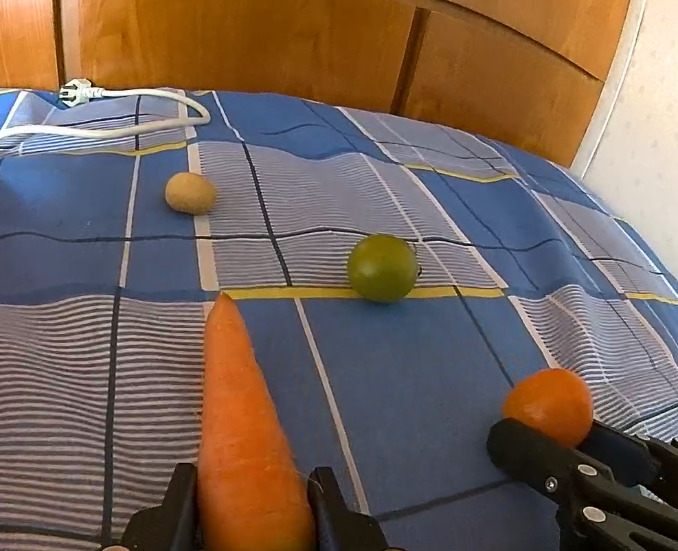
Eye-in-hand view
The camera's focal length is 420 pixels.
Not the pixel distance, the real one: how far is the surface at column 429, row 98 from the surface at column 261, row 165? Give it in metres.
0.330 m or so.
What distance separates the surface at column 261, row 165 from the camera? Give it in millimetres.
About 282 mm.
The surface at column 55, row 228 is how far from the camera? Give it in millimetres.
Roughly 188 mm from the viewpoint.
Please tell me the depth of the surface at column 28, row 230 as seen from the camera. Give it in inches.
That's 7.2 in.
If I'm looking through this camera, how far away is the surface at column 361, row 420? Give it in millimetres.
145 mm.
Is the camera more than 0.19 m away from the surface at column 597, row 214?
yes
